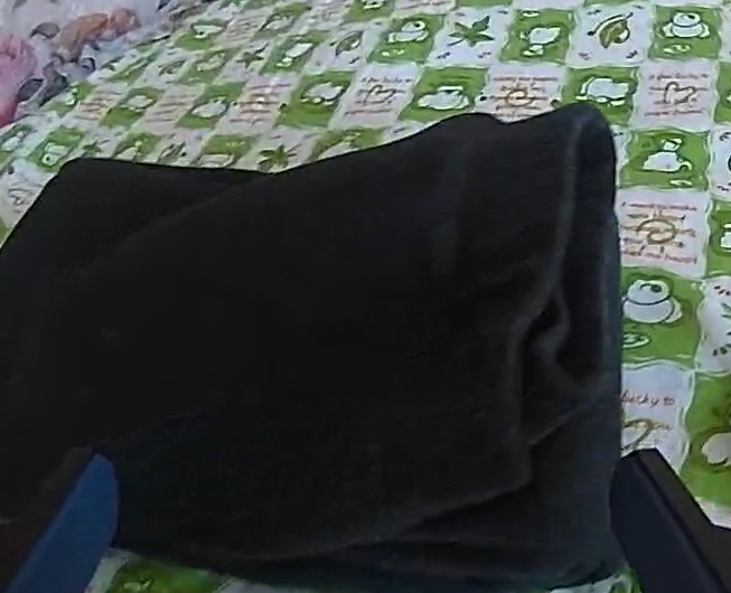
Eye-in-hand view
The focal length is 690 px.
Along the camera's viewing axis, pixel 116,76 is 49.0 centimeters out.
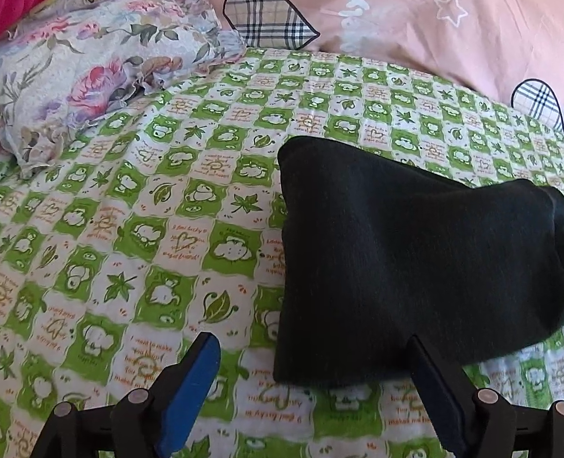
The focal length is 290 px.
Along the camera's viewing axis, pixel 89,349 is 15.1 centimeters out.
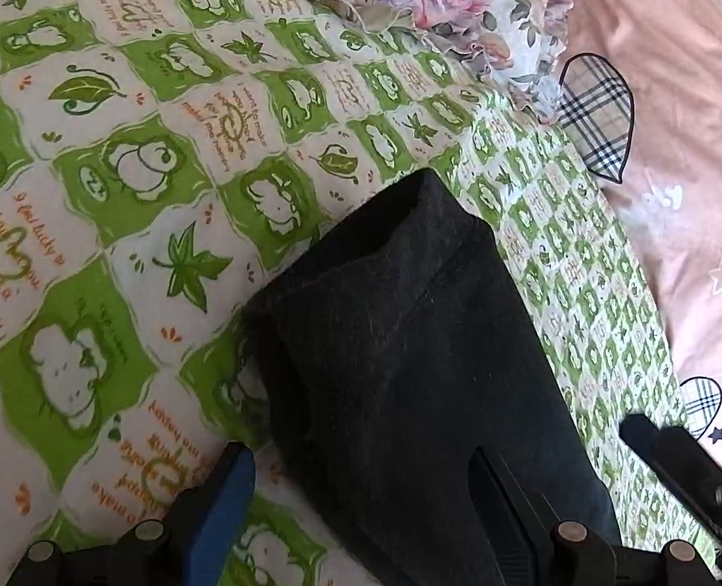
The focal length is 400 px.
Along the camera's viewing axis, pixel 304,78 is 19.4 centimeters out.
